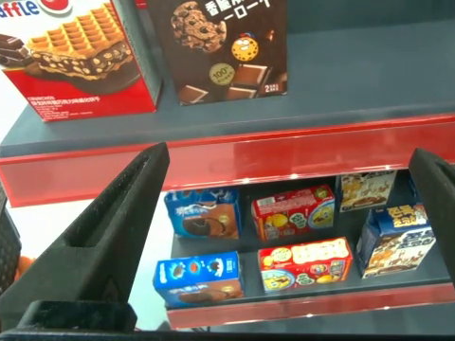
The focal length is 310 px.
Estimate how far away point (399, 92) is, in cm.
24.4
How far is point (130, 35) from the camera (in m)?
0.206
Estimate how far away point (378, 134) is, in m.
0.228
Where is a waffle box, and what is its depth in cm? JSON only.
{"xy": [223, 36], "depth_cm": 20.7}
